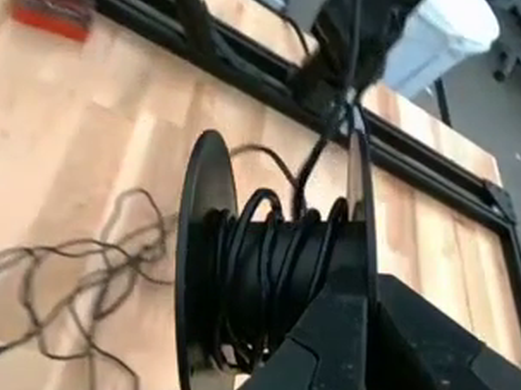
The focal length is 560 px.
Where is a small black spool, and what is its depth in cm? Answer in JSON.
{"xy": [253, 265], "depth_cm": 12.0}
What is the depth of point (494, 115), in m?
3.138
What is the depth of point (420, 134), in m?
0.820
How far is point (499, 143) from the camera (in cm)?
298.9
